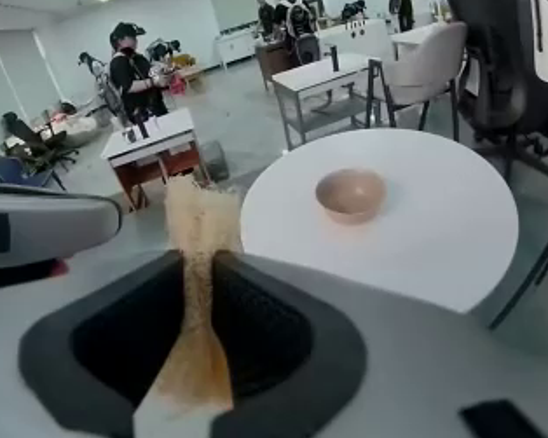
measured depth of the point at (435, 232) (m) = 0.42
the point at (219, 30) vs the point at (234, 138) nearer = point at (234, 138)
distance the point at (219, 30) to the point at (435, 232) (m) = 5.73
dist the point at (42, 93) to the point at (302, 229) (m) = 5.84
the point at (217, 252) depth (from camera) (m) = 0.11
the point at (262, 314) distance from the point at (234, 138) (m) = 2.95
the point at (42, 93) distance from viewpoint (m) = 3.44
depth diff the point at (302, 229) - the point at (262, 314) (m) = 0.40
